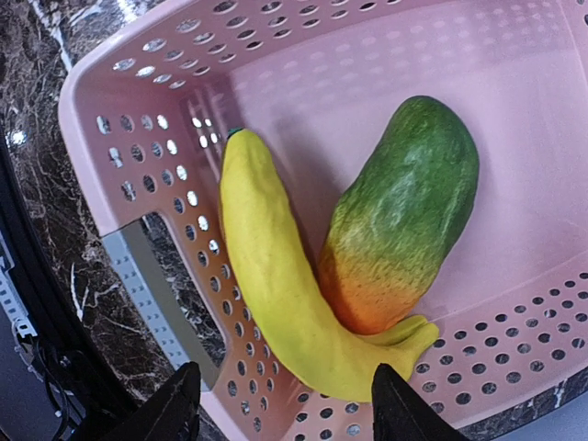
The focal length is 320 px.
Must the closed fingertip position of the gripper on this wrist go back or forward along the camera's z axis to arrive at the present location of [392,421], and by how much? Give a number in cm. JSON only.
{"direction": "back", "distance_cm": 2.1}

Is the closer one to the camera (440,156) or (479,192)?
(440,156)

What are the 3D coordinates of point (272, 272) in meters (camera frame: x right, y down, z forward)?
(-0.005, 0.020, 0.122)

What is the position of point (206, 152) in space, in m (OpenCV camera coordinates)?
(-0.045, -0.039, 0.174)

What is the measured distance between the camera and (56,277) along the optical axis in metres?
0.22

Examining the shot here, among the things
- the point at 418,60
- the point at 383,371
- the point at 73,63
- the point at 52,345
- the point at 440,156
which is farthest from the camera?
the point at 52,345

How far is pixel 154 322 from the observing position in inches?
4.47

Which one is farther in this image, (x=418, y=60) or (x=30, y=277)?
(x=30, y=277)

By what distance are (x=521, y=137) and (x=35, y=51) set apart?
35.1 centimetres

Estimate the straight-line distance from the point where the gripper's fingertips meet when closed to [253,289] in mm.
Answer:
41

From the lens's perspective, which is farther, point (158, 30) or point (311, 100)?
point (311, 100)

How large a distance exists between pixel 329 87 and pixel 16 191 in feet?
0.86

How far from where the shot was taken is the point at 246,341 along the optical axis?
0.515 ft

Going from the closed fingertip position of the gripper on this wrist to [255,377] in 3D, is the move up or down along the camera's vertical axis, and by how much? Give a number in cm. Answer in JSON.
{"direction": "down", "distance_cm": 3.1}

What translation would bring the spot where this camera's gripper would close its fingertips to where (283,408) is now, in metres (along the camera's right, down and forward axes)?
(-0.001, 0.058, 0.068)

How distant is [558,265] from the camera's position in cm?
16.5

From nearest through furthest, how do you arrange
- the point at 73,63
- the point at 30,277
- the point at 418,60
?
the point at 418,60 → the point at 73,63 → the point at 30,277

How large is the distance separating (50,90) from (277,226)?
0.21 metres

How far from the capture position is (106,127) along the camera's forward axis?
0.357 ft

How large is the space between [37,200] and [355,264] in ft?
0.81

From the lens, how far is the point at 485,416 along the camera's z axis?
11.1 centimetres

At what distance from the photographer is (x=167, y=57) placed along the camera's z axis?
113 millimetres

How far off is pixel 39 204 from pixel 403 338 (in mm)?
287

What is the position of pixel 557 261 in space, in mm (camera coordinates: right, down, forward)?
(193, 29, 164)

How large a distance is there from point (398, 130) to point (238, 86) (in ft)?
0.29

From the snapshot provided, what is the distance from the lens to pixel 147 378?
236 mm

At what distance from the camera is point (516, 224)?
16.3cm
